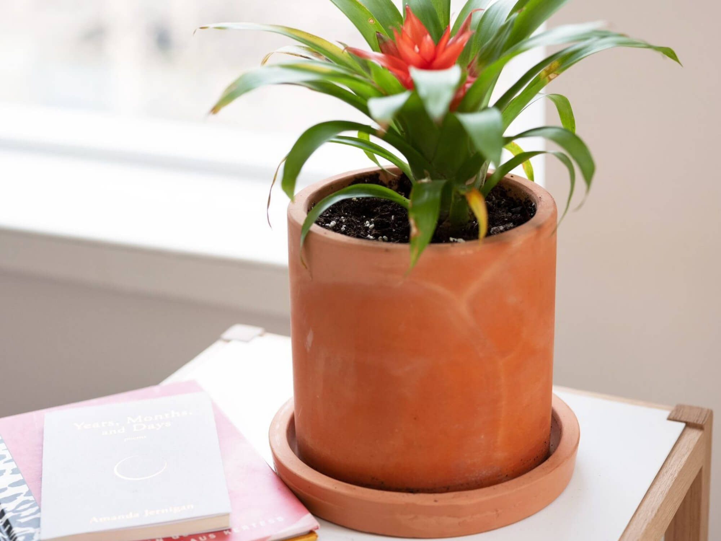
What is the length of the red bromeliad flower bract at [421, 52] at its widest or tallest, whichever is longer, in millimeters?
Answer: 81 millimeters
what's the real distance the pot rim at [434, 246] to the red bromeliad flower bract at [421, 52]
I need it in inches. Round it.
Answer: 5 inches
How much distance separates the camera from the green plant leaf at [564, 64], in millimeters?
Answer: 870 millimeters
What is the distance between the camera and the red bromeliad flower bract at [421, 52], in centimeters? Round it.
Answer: 85 centimeters
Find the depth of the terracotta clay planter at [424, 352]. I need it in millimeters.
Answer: 863 millimeters
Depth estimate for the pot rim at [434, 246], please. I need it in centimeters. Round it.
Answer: 84 centimeters
